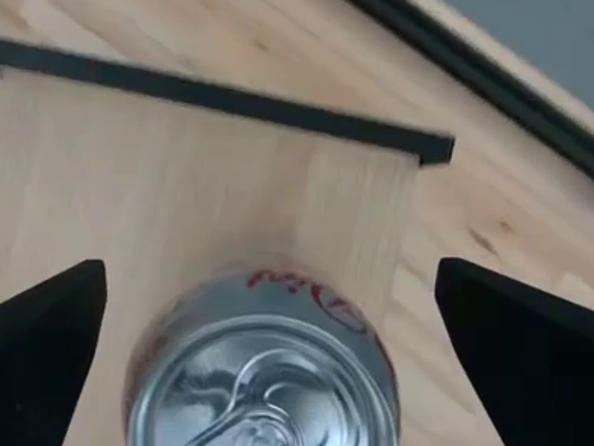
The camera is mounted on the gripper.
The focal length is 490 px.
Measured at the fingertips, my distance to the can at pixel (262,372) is 0.021 metres.
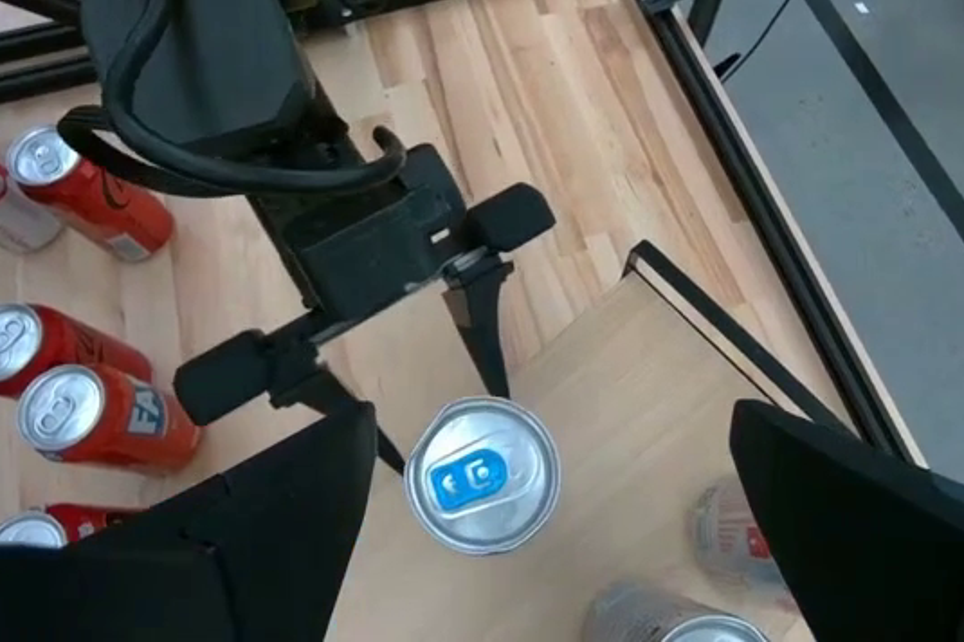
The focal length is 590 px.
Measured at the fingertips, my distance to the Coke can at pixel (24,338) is 0.423 metres.
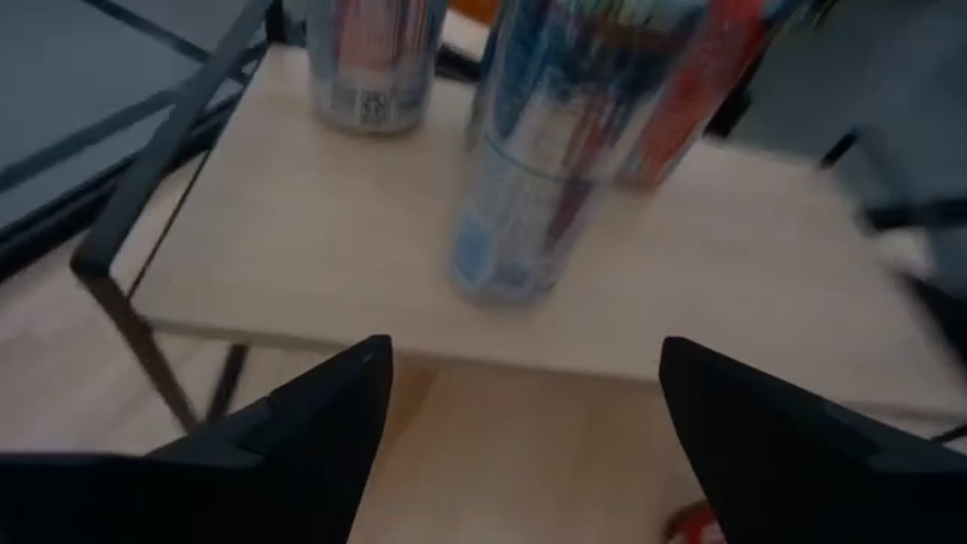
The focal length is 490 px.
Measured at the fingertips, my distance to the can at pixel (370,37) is 0.167 metres.
